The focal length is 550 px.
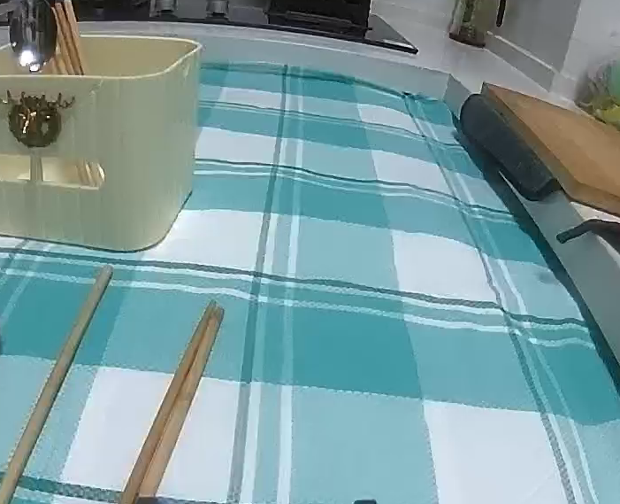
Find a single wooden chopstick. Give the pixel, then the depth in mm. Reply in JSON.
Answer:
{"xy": [34, 431], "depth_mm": 222}

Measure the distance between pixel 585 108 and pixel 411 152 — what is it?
455 mm

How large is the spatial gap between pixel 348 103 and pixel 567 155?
32.8cm

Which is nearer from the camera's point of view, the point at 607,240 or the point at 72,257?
the point at 72,257

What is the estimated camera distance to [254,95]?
687 mm

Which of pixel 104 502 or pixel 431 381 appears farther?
pixel 431 381

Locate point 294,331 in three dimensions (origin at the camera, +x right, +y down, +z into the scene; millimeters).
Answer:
(-9, 47, 318)

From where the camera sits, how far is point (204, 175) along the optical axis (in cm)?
47.0

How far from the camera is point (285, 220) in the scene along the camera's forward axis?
16.65 inches

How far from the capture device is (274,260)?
0.376m

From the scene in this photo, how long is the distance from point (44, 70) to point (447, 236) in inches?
13.98

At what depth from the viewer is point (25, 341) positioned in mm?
273

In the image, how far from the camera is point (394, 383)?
0.296 metres

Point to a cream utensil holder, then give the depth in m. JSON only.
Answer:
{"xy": [73, 141], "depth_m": 0.314}

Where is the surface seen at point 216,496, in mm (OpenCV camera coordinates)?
(-40, 106, 217)

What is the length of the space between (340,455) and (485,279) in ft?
0.697

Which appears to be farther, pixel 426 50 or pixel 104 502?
pixel 426 50

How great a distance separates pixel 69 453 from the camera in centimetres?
21.9

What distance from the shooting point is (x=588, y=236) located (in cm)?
39.1

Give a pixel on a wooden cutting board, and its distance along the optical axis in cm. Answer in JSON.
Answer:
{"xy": [600, 154], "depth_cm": 52.1}
